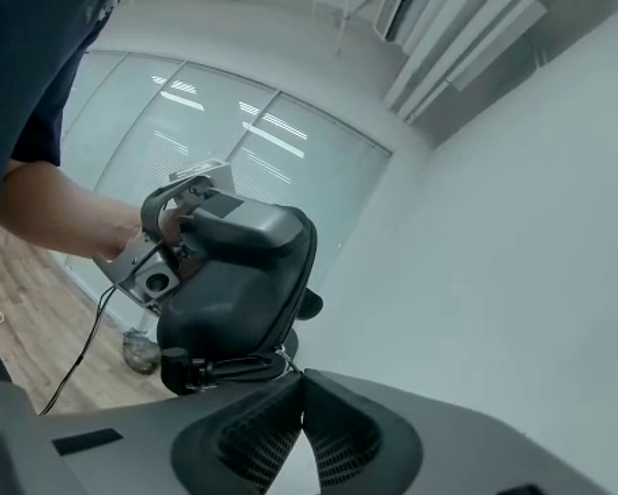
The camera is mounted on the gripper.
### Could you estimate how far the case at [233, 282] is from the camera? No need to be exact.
0.1 meters.

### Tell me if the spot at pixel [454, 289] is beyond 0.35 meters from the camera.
Yes.

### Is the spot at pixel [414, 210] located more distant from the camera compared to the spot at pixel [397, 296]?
Yes.

